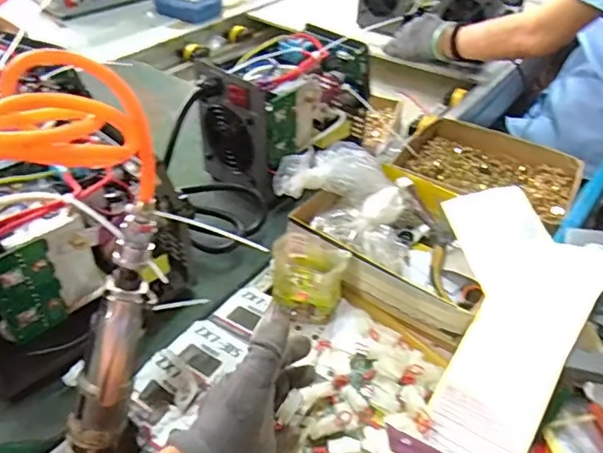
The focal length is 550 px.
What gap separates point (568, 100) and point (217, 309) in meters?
0.81

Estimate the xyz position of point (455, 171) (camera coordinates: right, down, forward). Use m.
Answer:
(0.208, -0.075, 0.737)

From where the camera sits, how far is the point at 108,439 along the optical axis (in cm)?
41.1

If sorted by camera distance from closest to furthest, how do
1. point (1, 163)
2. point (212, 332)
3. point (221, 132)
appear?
point (1, 163) → point (212, 332) → point (221, 132)

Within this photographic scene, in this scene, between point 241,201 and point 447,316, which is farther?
point 241,201

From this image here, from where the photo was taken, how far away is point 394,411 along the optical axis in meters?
0.47

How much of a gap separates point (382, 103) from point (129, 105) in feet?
2.42

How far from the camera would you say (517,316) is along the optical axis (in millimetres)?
471

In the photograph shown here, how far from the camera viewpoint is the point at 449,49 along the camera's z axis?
103.0cm

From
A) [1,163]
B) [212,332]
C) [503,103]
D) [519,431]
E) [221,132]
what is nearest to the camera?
[519,431]

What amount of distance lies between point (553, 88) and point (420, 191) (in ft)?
1.97

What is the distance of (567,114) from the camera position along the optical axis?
3.324 feet

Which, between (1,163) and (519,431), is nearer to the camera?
(519,431)

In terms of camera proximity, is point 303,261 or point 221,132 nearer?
point 303,261

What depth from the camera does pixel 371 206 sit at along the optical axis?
58.3 centimetres

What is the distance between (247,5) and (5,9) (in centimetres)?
52.7

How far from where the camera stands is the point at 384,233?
1.799 feet

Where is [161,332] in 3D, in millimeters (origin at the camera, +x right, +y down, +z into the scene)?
(-139, 105, 539)

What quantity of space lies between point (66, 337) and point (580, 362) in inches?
16.87

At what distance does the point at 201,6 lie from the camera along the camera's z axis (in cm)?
123.7

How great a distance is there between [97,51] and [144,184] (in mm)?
1062

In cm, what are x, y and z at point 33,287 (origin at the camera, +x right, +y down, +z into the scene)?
(-21.9, 5.0, 44.6)

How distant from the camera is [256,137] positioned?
63.5 cm
